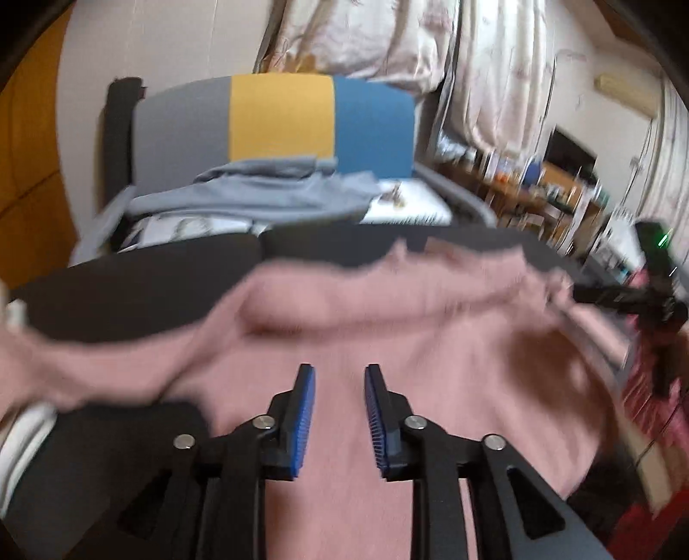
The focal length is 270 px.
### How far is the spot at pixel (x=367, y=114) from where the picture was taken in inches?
33.8 in or so.

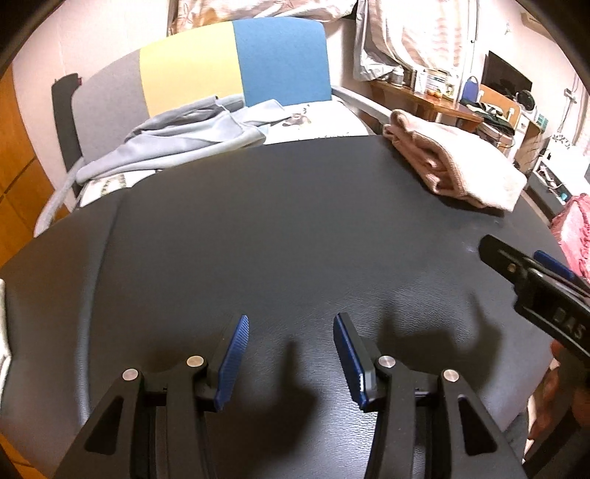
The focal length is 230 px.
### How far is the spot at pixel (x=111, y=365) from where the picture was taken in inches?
6.5 in or so.

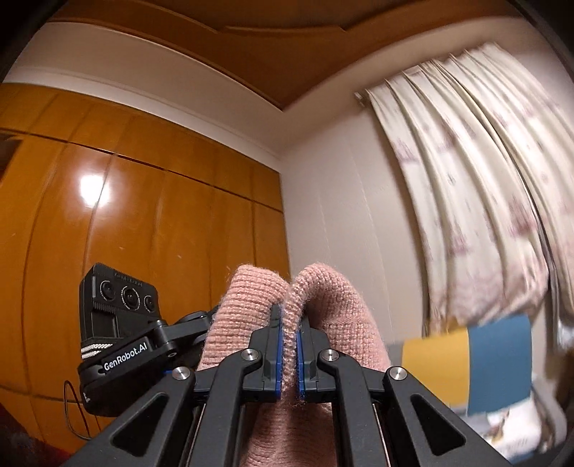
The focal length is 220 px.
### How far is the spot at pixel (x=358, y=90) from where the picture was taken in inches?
57.9 in or so.

